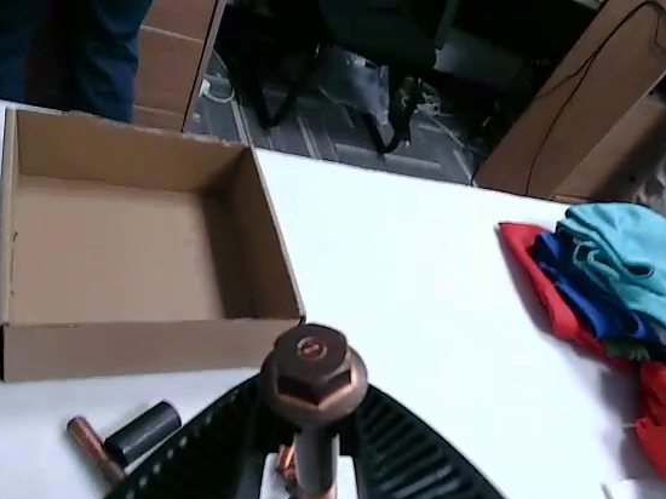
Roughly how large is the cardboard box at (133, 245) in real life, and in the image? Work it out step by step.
Actual span ~ 15.0 cm
Edge pixels: (0, 245), (283, 245)
Apparent span = 283 - 0 = 283 px
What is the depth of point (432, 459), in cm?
9.9
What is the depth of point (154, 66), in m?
1.175
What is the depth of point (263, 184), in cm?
36.6
